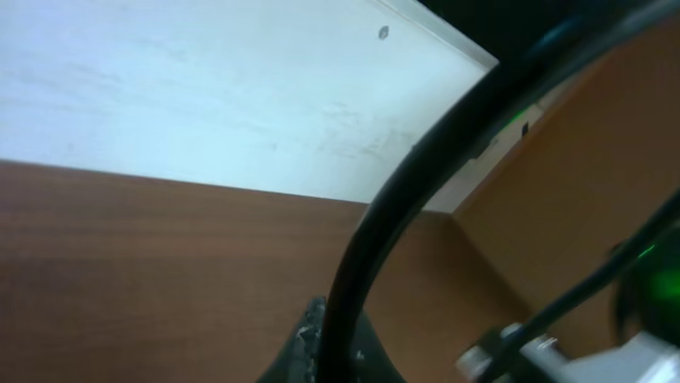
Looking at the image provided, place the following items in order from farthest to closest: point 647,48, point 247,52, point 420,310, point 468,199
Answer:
point 468,199, point 647,48, point 420,310, point 247,52

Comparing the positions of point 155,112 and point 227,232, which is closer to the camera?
point 155,112

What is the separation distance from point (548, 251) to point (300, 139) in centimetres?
66.5

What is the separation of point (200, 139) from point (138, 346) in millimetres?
283

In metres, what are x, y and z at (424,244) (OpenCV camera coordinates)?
(0.195, 0.121, 0.805)

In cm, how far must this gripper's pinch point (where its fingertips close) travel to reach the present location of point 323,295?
44.2

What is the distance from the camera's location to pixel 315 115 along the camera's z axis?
565 millimetres

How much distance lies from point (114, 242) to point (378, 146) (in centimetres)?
46.6

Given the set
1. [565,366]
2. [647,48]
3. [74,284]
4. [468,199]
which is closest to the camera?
[565,366]

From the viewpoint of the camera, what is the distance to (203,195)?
548mm

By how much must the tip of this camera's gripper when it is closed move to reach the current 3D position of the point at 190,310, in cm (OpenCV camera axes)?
(-17.2, 10.2, 30.1)

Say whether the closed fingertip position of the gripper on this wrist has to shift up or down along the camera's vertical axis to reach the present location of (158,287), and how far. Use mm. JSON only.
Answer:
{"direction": "down", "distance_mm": 77}

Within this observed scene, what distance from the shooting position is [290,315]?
1.521 ft

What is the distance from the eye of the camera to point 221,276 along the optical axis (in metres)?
0.452

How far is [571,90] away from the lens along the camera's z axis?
84.0 cm

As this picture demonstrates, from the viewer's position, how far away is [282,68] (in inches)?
19.06

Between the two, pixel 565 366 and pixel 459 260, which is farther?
pixel 459 260

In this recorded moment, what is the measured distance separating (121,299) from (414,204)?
16.20 inches

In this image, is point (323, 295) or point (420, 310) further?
point (420, 310)

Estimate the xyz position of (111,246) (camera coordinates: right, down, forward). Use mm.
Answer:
(-271, 63, 403)

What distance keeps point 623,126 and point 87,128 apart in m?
0.999

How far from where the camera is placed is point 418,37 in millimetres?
548

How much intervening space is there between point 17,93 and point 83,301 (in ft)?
0.779

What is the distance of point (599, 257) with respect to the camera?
0.755m

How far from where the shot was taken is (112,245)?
1.330 ft

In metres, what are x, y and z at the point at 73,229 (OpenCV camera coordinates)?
(-0.309, 0.043, 0.395)

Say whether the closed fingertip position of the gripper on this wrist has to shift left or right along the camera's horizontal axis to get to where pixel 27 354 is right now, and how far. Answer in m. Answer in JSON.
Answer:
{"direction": "left", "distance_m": 0.268}
